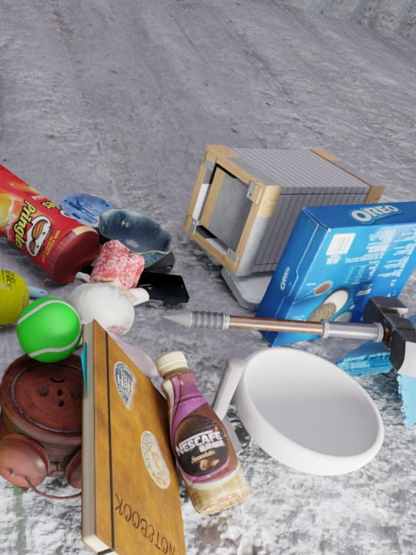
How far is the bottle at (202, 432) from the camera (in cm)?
73.1
